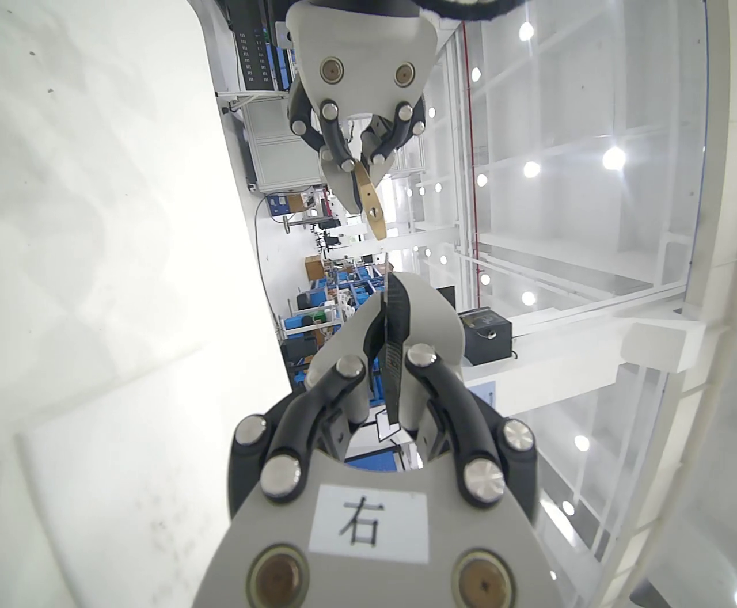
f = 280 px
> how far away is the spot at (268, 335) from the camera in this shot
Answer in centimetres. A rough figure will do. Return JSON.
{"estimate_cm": 53}
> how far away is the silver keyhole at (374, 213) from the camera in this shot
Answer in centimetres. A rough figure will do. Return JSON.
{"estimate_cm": 19}
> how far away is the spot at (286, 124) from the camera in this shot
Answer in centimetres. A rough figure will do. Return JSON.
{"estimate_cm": 296}
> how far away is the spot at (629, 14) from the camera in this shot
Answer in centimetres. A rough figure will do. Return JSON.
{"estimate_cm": 235}
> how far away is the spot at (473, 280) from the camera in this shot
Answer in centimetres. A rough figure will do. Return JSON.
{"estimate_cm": 556}
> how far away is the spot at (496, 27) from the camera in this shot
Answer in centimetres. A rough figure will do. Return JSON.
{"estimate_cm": 394}
